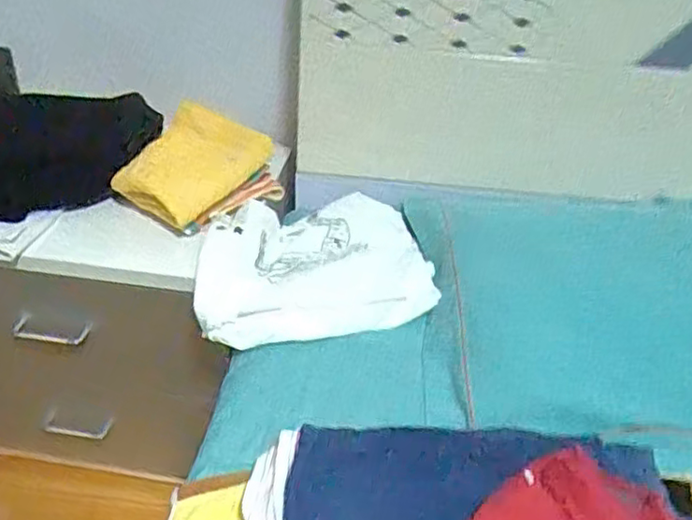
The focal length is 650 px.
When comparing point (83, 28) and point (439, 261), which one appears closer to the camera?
point (439, 261)

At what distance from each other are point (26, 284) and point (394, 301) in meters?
0.52

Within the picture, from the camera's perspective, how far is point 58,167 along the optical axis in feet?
4.23

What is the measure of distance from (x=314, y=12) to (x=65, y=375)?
0.67 metres

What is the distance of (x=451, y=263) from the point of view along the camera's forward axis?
88.2 centimetres

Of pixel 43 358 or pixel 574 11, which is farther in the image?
pixel 43 358

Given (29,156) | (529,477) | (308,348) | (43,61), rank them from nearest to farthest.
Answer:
(529,477) → (308,348) → (43,61) → (29,156)

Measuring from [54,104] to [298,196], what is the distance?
51.9 centimetres

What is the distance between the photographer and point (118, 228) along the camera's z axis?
94.9 centimetres

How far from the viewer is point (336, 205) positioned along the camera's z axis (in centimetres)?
102.5

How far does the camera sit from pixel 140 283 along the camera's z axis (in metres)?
0.85

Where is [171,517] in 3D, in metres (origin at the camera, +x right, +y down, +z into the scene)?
(-0.163, 0.240, 0.605)

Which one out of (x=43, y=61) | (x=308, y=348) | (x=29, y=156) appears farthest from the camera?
(x=29, y=156)

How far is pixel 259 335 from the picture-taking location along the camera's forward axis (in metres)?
0.78

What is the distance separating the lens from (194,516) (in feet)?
1.98

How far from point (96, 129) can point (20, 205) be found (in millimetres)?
289

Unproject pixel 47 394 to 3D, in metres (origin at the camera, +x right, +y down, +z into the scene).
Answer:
(-0.473, 0.212, 1.026)

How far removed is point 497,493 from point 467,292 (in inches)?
13.09

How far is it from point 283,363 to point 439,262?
0.26 m

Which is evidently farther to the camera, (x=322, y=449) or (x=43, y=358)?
(x=43, y=358)

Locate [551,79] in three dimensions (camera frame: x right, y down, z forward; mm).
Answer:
(338, -297, 1069)

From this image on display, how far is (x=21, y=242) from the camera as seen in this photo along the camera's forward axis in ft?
2.88

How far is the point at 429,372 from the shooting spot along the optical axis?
768 mm
